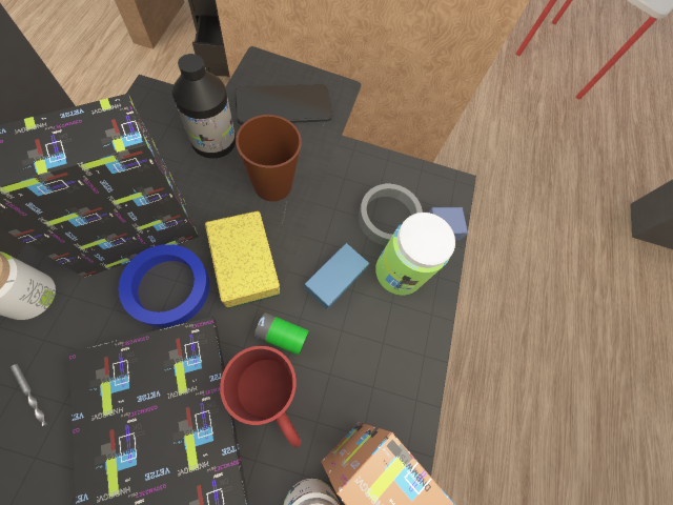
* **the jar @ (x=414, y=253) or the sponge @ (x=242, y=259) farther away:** the sponge
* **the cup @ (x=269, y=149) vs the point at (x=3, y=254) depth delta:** 5 inches
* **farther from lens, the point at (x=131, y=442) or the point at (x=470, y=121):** the point at (x=470, y=121)
